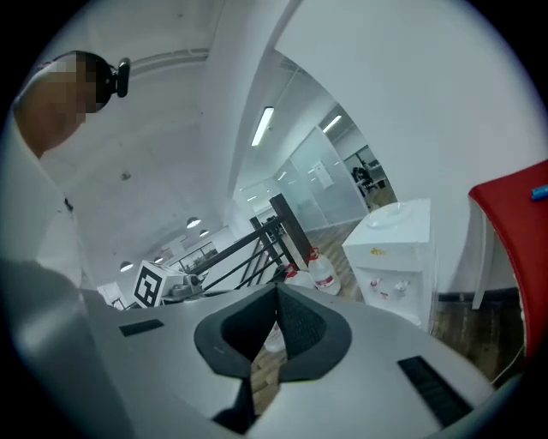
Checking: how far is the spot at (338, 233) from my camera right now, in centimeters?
285.3 centimeters or so.
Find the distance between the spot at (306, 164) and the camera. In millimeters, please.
Around 3284 millimeters.
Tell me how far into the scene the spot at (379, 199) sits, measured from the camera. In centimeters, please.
The camera is 313.2 centimeters from the spot at (379, 199).
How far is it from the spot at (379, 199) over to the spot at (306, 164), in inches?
I'd say 93.3 inches.
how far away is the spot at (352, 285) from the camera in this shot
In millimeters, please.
About 1205 millimeters.
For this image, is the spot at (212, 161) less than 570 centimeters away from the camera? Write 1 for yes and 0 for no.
1
